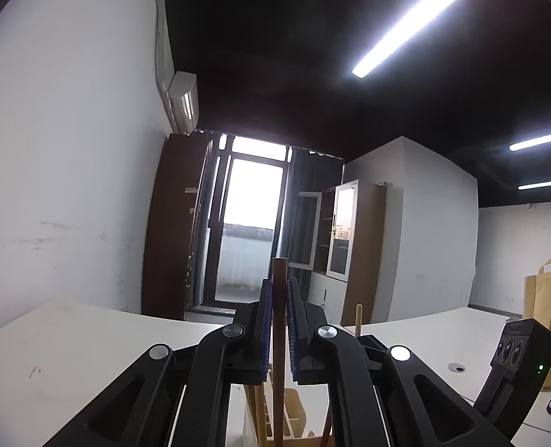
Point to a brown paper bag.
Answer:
[547,310]

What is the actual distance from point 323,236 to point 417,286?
4.214ft

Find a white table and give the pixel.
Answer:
(82, 355)

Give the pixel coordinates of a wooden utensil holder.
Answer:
[294, 440]

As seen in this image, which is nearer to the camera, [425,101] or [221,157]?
[425,101]

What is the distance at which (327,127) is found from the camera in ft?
9.507

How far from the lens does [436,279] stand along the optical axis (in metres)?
2.154

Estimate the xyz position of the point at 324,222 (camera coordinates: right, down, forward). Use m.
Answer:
(0.610, -0.016, 2.871)

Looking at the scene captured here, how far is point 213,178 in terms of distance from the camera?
10.130ft

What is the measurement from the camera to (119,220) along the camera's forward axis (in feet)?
4.191

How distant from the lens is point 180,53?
1503 mm

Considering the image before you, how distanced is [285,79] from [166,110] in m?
1.241

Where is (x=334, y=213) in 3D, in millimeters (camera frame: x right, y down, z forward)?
(673, -121, 2653)

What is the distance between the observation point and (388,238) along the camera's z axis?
222.3 centimetres

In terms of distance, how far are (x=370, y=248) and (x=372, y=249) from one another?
22mm

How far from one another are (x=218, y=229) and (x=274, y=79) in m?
2.021

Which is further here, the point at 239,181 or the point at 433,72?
the point at 239,181

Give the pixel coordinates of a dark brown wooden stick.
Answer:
[278, 360]

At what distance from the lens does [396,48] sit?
1.071m

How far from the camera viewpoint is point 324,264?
2.712 metres

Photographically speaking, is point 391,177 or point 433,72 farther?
point 391,177
